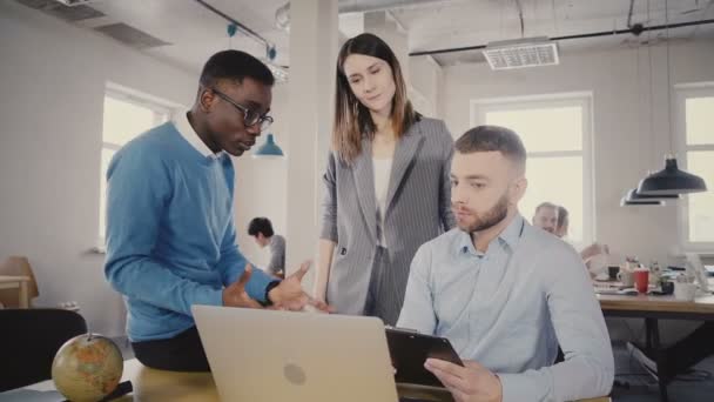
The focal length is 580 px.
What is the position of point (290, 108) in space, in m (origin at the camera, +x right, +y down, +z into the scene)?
(-0.51, -0.72, 4.50)

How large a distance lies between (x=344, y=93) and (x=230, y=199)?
1.77 ft

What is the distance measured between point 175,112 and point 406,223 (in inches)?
250

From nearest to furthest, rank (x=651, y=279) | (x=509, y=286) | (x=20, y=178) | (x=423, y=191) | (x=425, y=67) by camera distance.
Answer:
1. (x=509, y=286)
2. (x=423, y=191)
3. (x=651, y=279)
4. (x=20, y=178)
5. (x=425, y=67)

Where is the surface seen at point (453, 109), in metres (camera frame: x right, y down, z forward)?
(1.26, -1.19, 7.57)

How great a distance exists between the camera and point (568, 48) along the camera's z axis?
689 centimetres

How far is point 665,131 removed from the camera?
6.63m

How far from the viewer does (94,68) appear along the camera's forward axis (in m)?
6.14

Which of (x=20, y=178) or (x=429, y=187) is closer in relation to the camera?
(x=429, y=187)

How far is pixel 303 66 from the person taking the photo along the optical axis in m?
4.50

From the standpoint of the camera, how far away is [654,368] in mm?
3709

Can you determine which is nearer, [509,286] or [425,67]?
[509,286]

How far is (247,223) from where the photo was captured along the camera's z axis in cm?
822

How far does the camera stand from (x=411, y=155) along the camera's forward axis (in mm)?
1796

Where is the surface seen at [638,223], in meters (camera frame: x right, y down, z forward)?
(3.21, 0.26, 6.62)

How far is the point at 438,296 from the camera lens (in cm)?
147

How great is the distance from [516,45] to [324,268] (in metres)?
3.82

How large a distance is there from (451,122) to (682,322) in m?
3.51

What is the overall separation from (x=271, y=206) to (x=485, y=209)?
270 inches

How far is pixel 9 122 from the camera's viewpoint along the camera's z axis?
529 cm

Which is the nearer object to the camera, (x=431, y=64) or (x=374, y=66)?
(x=374, y=66)

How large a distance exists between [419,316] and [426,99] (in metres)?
5.77

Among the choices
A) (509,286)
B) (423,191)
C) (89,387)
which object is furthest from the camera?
(423,191)
